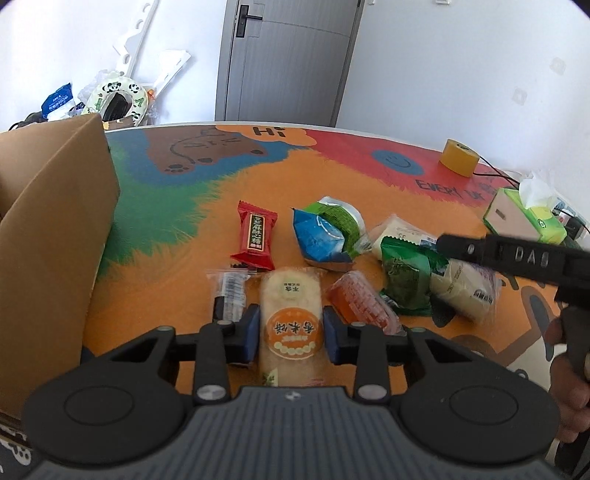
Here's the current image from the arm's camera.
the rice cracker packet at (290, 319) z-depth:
0.13 m
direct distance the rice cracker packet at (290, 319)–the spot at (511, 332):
0.21 m
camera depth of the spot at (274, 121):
1.76 m
